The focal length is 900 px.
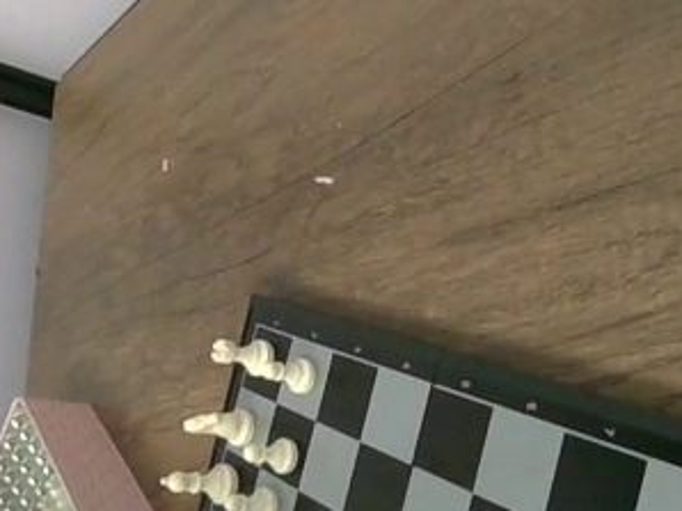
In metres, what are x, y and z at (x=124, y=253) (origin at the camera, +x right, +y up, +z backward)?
(-0.153, 0.002, -0.623)

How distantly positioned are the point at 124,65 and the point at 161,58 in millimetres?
61

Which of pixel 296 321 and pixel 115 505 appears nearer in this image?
pixel 296 321

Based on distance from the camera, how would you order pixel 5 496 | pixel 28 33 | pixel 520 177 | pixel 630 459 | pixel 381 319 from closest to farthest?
pixel 630 459 < pixel 520 177 < pixel 381 319 < pixel 5 496 < pixel 28 33

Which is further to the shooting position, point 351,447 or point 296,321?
point 296,321

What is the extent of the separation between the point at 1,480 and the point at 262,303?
11.01 inches

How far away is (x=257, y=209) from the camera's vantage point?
501mm

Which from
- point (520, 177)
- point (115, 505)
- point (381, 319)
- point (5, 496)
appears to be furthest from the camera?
point (5, 496)

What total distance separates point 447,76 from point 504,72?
0.034 metres

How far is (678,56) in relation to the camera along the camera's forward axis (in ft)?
1.031

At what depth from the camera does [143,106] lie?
2.148 feet

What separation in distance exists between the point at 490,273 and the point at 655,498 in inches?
4.59

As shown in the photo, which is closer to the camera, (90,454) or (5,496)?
(90,454)

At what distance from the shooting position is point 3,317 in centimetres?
79.1

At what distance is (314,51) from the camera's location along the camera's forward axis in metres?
0.491

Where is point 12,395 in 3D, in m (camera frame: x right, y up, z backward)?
(-0.291, -0.124, -0.777)

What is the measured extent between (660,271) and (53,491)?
471 millimetres

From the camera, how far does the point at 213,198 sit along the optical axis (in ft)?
1.782

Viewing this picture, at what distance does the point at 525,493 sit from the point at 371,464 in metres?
0.077

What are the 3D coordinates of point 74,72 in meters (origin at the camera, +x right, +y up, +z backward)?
(-0.236, 0.162, -0.778)

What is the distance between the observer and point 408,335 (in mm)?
389

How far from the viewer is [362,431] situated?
373 mm

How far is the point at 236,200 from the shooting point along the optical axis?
0.521 metres
